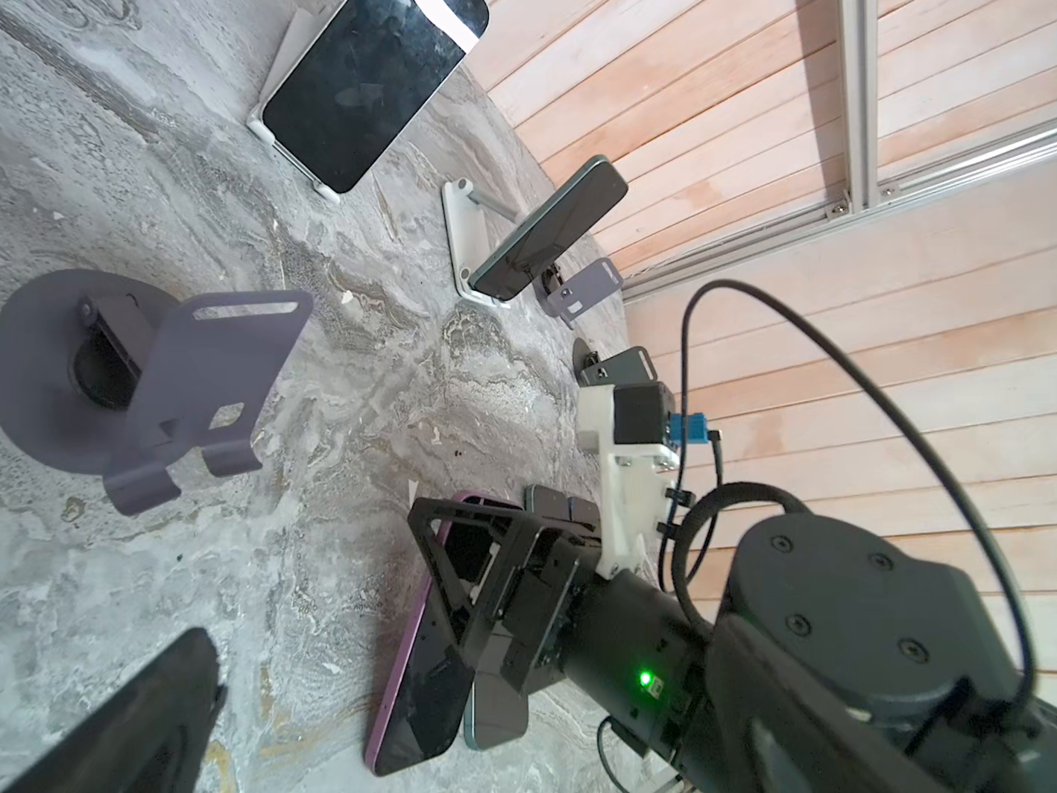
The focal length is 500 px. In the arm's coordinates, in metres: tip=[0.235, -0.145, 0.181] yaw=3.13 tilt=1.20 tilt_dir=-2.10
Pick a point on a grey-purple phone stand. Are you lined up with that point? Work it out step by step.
Grey-purple phone stand: at (166, 360)
Where the gripper would land if lowered straight down: (90, 651)
Error right in the image ≈ -0.030 m (as if seen from straight overhead; perspective puts the point's pixel right of the landing spot)
Error up in the image ≈ 0.077 m
Image right, in the arm's axes = (cos(yaw), sin(yaw)) = (cos(3.13), sin(3.13)) = (-1.000, 0.012)
Image up, in the arm's axes = (-sin(yaw), cos(yaw)) = (-0.012, -1.000)
Move = error right * image right + error up * image up = -0.030 * (-1.000, 0.012) + 0.077 * (-0.012, -1.000) = (0.029, -0.077) m
Target = tip + move = (0.235, -0.145) + (0.029, -0.077) = (0.264, -0.222) m
Length of the move = sqrt(0.029^2 + (-0.077)^2) = 0.082 m
Lined up (within 0.02 m)? 0.082 >= 0.02, so no
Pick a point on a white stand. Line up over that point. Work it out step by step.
White stand: at (464, 198)
Where the gripper would land if lowered straight down: (90, 651)
Error right in the image ≈ 0.209 m
Error up in the image ≈ 0.362 m
Image right, in the arm's axes = (cos(yaw), sin(yaw)) = (cos(3.13), sin(3.13)) = (-1.000, 0.012)
Image up, in the arm's axes = (-sin(yaw), cos(yaw)) = (-0.012, -1.000)
Move = error right * image right + error up * image up = 0.209 * (-1.000, 0.012) + 0.362 * (-0.012, -1.000) = (-0.213, -0.359) m
Target = tip + move = (0.235, -0.145) + (-0.213, -0.359) = (0.022, -0.504) m
Length of the move = sqrt((-0.213)^2 + (-0.359)^2) = 0.417 m
Lined up before moving (within 0.02 m)? 0.417 >= 0.02, so no
